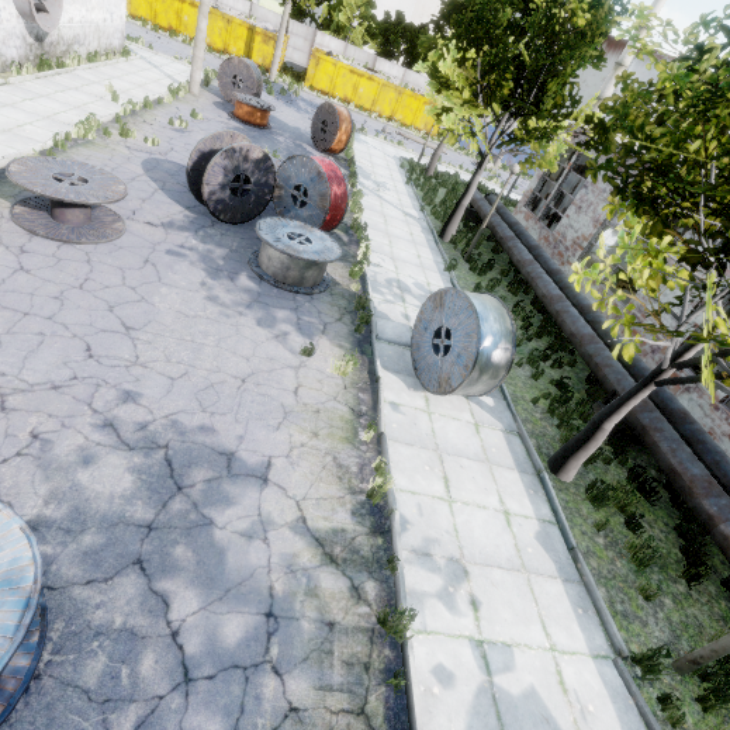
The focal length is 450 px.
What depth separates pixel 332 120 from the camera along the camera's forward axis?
813 inches

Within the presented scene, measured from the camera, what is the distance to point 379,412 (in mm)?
7945

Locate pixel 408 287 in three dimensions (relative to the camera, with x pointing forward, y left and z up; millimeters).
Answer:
(12880, -1218, 2196)

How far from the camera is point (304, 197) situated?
1234 cm

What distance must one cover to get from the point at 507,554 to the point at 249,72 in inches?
956

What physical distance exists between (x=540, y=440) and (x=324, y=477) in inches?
197

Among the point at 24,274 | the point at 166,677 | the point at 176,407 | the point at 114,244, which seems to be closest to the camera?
the point at 166,677

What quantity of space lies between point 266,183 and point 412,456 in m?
8.37

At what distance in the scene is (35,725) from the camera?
348cm

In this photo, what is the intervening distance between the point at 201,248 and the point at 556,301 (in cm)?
950

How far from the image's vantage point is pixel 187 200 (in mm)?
12110

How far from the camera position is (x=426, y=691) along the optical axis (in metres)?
4.80

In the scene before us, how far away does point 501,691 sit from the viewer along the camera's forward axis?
201 inches

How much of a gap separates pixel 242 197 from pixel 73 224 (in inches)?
161

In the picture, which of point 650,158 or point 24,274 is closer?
point 650,158

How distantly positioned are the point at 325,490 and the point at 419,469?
1778mm

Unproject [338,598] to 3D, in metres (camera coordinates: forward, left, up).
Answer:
(5.21, 0.32, -2.72)

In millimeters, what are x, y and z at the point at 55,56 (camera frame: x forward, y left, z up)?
(17361, 12243, 12167)

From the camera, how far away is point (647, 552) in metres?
7.56

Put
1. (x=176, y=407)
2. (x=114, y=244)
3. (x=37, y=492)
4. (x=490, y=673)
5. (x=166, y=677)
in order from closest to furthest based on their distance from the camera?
1. (x=166, y=677)
2. (x=37, y=492)
3. (x=490, y=673)
4. (x=176, y=407)
5. (x=114, y=244)

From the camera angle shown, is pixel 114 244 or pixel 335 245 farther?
pixel 335 245

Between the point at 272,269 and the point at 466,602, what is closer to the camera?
the point at 466,602

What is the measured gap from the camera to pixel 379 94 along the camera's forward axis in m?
37.1
